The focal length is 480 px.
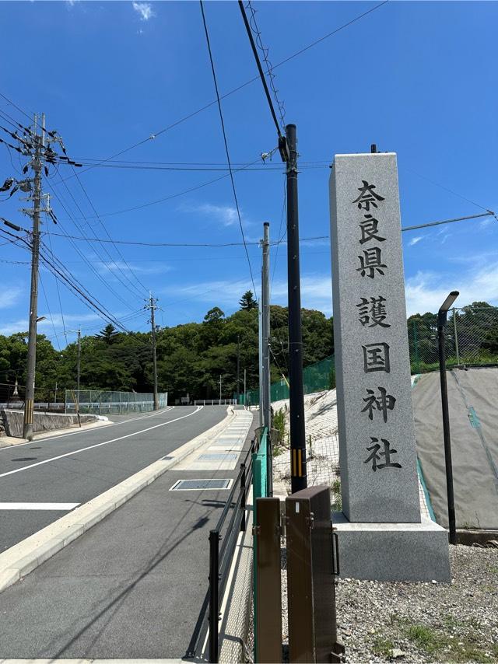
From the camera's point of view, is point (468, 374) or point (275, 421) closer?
point (468, 374)

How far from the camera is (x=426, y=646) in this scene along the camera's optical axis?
391 cm

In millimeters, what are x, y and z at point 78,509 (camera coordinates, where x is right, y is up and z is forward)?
(-2769, -2896, 7887)

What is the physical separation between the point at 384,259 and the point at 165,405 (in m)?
66.0

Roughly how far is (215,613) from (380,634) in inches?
65.7

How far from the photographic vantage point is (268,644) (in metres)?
3.28

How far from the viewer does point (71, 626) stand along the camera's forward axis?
4.07 m

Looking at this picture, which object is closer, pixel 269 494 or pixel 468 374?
pixel 269 494

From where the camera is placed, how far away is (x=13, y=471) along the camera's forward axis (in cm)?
1197

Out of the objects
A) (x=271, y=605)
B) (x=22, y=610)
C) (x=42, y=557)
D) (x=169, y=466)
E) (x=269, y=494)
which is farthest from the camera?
(x=169, y=466)

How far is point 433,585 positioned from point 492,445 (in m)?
3.99

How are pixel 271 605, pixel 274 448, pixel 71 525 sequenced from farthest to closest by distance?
pixel 274 448 → pixel 71 525 → pixel 271 605

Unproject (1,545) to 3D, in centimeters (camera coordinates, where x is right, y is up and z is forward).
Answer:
(-319, -275, 623)

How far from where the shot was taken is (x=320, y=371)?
28.6m

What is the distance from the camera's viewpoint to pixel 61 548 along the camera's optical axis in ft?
20.3

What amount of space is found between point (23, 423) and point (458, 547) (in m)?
20.4

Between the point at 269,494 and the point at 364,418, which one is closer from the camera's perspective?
the point at 364,418

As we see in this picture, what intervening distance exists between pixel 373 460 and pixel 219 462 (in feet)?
28.5

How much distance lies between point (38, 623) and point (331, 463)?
8.05 metres

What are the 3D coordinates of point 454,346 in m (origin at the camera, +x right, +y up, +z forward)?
(5.40, -0.38, 12.74)

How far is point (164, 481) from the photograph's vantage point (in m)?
10.9

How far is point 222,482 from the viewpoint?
1084 cm

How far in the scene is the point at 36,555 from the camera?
5629 mm
